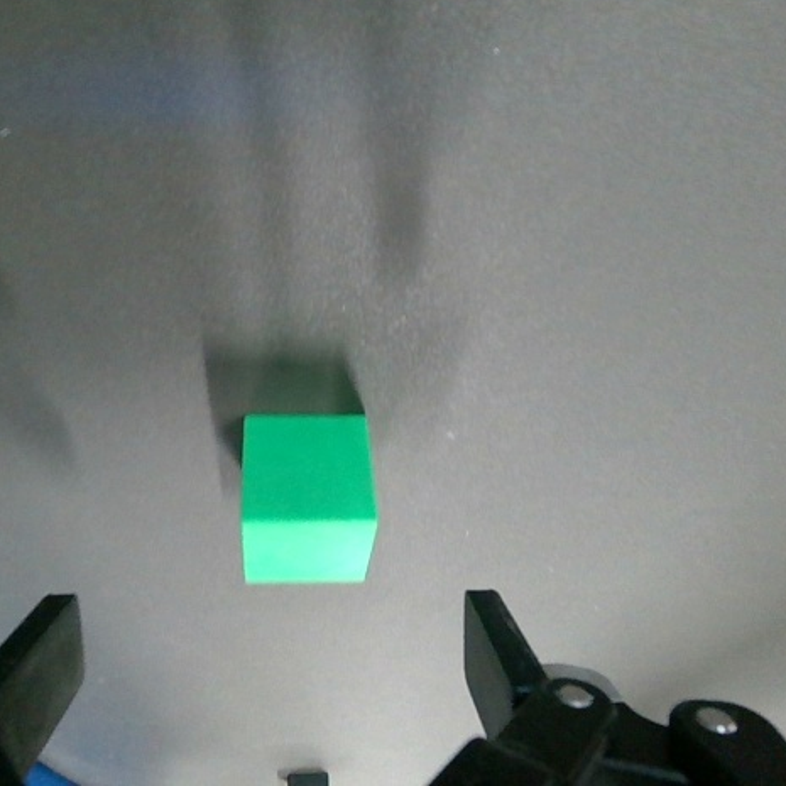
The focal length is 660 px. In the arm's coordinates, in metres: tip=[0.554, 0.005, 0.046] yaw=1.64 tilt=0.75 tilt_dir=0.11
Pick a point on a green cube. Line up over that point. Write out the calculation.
Green cube: at (308, 480)
Going straight down, the gripper lands at: (274, 569)
Offset right in the picture ≈ 0.010 m
Offset up in the picture ≈ 0.021 m
Picture right, in the arm's axes = (cos(yaw), sin(yaw)) = (cos(1.64), sin(1.64)) = (-0.069, 0.998)
Picture up, in the arm's axes = (-sin(yaw), cos(yaw)) = (-0.998, -0.069)
Move = offset right × picture right + offset up × picture up = 0.010 × (-0.069, 0.998) + 0.021 × (-0.998, -0.069) = (-0.022, 0.009) m
Goal = tip + move = (0.554, 0.005) + (-0.022, 0.009) = (0.532, 0.014) m
Distance to move = √((-0.022)² + 0.009²) = 0.024 m
Lined up before the move (within 0.02 m)? 0.024 ≥ 0.02, so no
